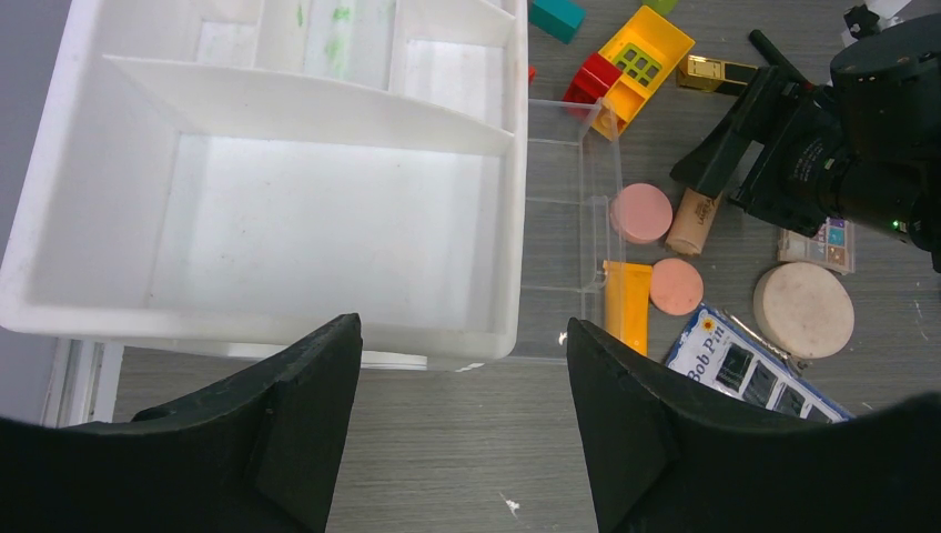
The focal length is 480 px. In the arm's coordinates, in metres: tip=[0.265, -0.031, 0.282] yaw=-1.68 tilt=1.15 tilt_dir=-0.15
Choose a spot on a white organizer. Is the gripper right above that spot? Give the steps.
White organizer: at (275, 185)
Where the gripper would land: (456, 339)
Error right in the picture ≈ -0.081 m
Error up in the picture ≈ 0.074 m
Picture right, in the arm's axes = (cos(yaw), sin(yaw)) = (cos(-1.68), sin(-1.68)) = (-0.109, -0.994)
Picture up, in the arm's axes = (-sin(yaw), cos(yaw)) = (0.994, -0.109)
Move = error right · picture right + error up · picture up = -0.081 · (-0.109, -0.994) + 0.074 · (0.994, -0.109) = (0.082, 0.072) m
Target = tip + move = (0.265, -0.031) + (0.082, 0.072) = (0.347, 0.041) m
Length of the move = √(0.082² + 0.072²) = 0.109 m
Lined up (within 0.02 m)? 0.109 ≥ 0.02, so no
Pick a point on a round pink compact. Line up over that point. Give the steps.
Round pink compact: at (641, 210)
Where the gripper would land: (456, 339)
Error right in the picture ≈ 0.184 m
Error up in the picture ≈ 0.149 m
Picture right, in the arm's axes = (cos(yaw), sin(yaw)) = (cos(-1.68), sin(-1.68)) = (-0.109, -0.994)
Picture up, in the arm's axes = (-sin(yaw), cos(yaw)) = (0.994, -0.109)
Move = error right · picture right + error up · picture up = 0.184 · (-0.109, -0.994) + 0.149 · (0.994, -0.109) = (0.128, -0.199) m
Target = tip + move = (0.265, -0.031) + (0.128, -0.199) = (0.393, -0.230) m
Length of the move = √(0.128² + (-0.199)²) = 0.237 m
Already lined up (within 0.02 m)? 0.237 ≥ 0.02, so no
